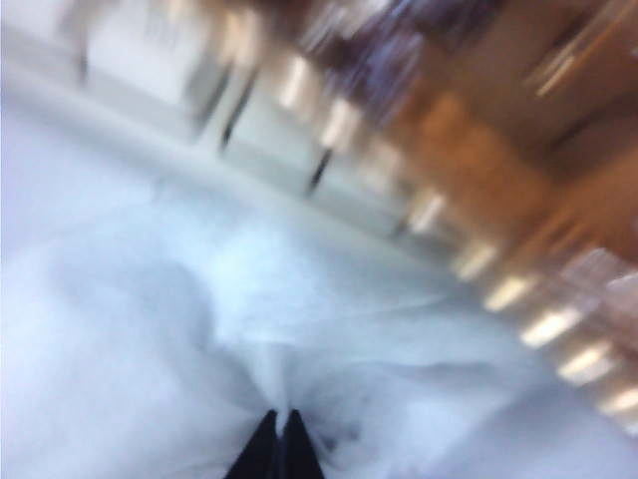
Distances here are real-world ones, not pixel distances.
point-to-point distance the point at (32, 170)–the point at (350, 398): 3.8 inches
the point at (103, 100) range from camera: 4.6 inches
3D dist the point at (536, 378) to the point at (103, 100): 5.2 inches
